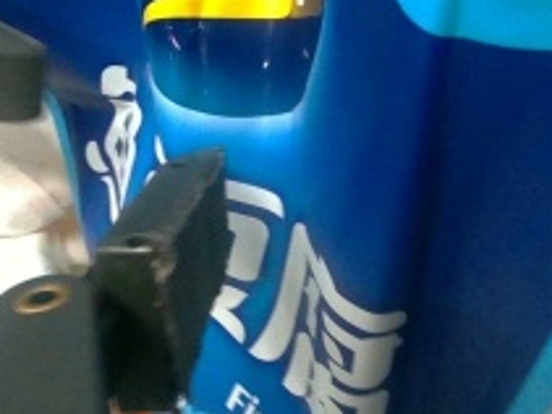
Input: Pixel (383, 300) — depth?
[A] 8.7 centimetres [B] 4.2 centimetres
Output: A
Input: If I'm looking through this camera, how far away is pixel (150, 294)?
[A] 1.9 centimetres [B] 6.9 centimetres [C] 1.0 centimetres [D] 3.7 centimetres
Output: B
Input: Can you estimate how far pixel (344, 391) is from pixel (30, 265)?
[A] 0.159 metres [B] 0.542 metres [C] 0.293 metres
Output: A
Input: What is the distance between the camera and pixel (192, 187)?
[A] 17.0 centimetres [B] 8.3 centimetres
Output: B
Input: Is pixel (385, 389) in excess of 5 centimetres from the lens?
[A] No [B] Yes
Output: B
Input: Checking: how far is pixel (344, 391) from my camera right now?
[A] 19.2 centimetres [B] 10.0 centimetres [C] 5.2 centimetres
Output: B
